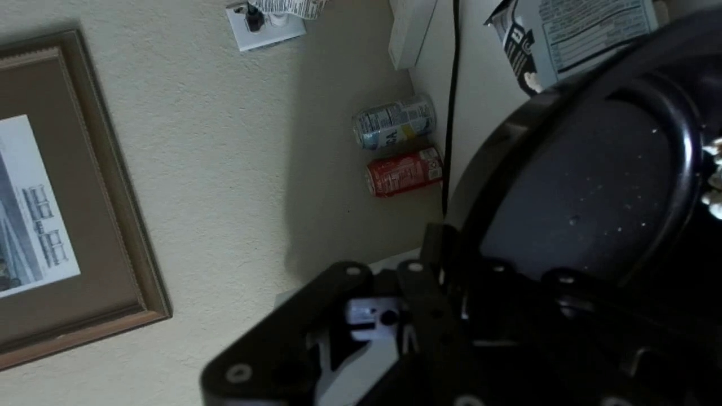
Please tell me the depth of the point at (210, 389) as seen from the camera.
roughly 8.2cm
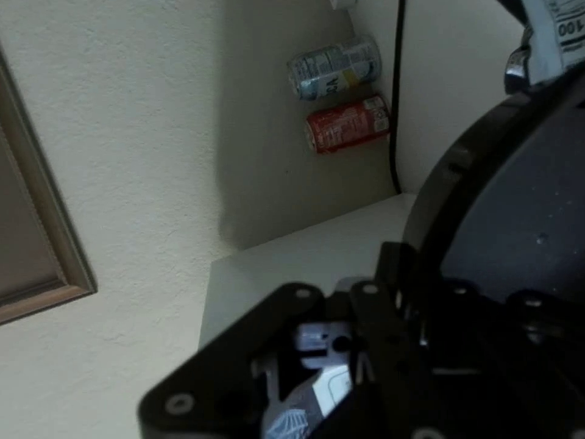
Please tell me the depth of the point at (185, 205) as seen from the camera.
roughly 65.0cm
